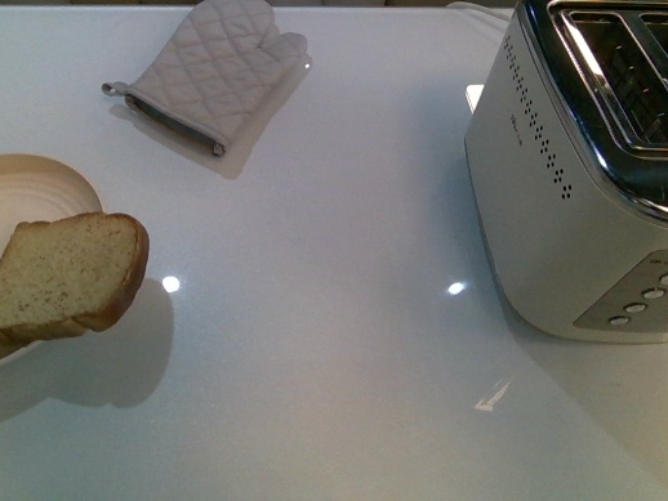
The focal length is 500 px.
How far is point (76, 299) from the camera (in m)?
0.37
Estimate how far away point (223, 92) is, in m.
0.57
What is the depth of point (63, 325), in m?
0.37
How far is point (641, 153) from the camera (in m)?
0.30
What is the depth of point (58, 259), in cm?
41.1
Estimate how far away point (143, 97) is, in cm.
56.8
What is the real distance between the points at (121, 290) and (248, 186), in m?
0.19
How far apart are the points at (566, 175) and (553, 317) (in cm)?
12.5
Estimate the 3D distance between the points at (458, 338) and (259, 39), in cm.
42.8
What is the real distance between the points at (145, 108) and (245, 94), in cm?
12.0
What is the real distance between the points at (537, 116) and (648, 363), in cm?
21.2
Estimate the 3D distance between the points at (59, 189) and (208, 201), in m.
0.15
